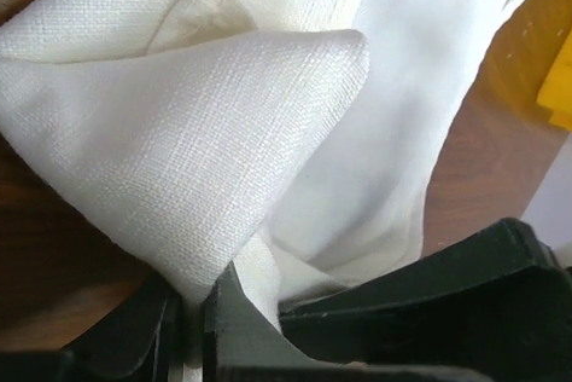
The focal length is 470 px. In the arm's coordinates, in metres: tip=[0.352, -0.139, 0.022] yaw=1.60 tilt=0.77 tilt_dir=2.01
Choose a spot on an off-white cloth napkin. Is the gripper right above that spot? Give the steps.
Off-white cloth napkin: pixel (238, 87)
Where the gripper would land: (173, 241)
Offset right in the image ≈ 0.000 m
Offset up in the image ≈ 0.062 m
Image right, in the arm's axes = (cos(yaw), sin(yaw)) = (cos(1.60), sin(1.60)) = (-0.029, 1.000)
Image up, in the arm's axes = (-sin(yaw), cos(yaw)) = (-1.000, -0.029)
Move = offset right * image right + offset up * image up = 0.000 * (-0.029, 1.000) + 0.062 * (-1.000, -0.029) = (-0.062, -0.002) m
Target = tip + move = (0.352, -0.139) + (-0.062, -0.002) = (0.290, -0.141) m
Length of the move = sqrt((-0.062)^2 + (-0.002)^2) = 0.062 m
Lined up (within 0.02 m)? 0.062 >= 0.02, so no
